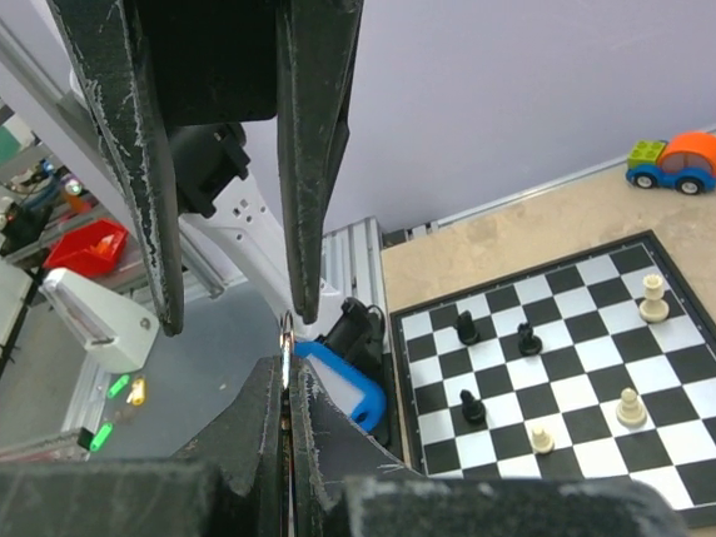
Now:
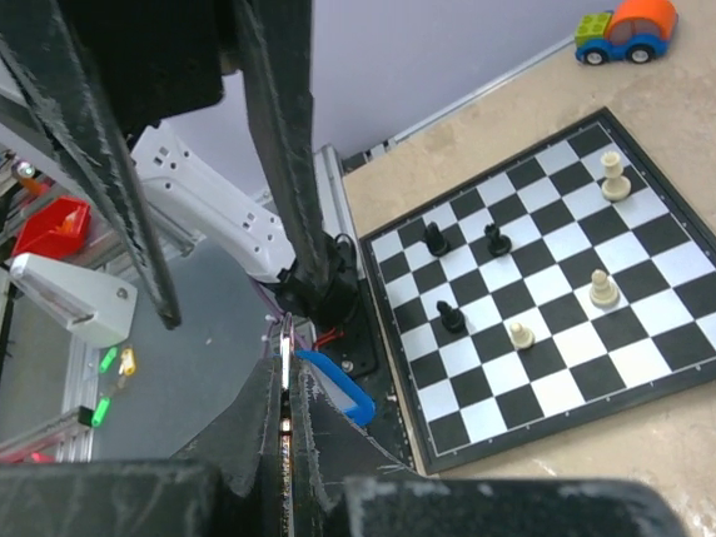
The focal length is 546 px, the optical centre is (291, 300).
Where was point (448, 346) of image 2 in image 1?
[465, 436]
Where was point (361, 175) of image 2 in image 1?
[400, 252]
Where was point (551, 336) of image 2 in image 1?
[572, 445]
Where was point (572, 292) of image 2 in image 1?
[598, 405]
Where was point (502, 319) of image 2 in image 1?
[524, 419]
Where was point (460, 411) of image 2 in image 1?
hidden
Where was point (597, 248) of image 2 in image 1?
[628, 366]
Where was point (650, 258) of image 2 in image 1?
[681, 385]
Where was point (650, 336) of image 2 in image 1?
[674, 464]
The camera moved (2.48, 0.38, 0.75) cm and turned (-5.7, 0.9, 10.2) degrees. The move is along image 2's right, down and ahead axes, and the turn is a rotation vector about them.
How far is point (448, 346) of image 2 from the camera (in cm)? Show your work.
Same point in image 1: (465, 436)
Lens distortion: small
With the camera's turn undone = (465, 436) rotated by (5.7, -0.9, -10.2) degrees = (469, 348)
Disparity in x = 469 - 448 = 21 px
Pixels from centre = 469 - 291 = 178 px
Depth = (focal length × move right - pixels from centre × move ahead) / disparity = (546 × 2.48 - 178 × 0.75) / 21 = (1354.08 - 133.5) / 21 = 1220.58 / 21 = 58.1 cm
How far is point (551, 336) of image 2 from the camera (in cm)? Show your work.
Same point in image 1: (572, 445)
Lens distortion: small
With the camera's turn undone = (572, 445) rotated by (5.7, -0.9, -10.2) degrees = (573, 338)
Disparity in x = 573 - 551 = 22 px
Pixels from centre = 573 - 291 = 282 px
Depth = (focal length × move right - pixels from centre × move ahead) / disparity = (546 × 2.48 - 282 × 0.75) / 22 = (1354.08 - 211.5) / 22 = 1142.58 / 22 = 51.9 cm
